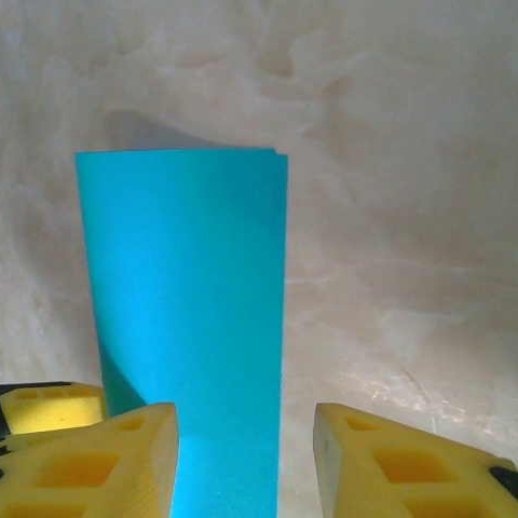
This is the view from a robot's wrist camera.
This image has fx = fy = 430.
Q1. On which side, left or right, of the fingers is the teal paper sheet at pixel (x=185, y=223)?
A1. left

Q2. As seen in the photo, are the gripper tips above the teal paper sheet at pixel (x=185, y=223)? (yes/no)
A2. no

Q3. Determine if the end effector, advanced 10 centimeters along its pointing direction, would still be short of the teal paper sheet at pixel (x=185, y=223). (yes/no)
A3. no

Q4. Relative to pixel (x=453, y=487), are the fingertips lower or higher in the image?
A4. higher

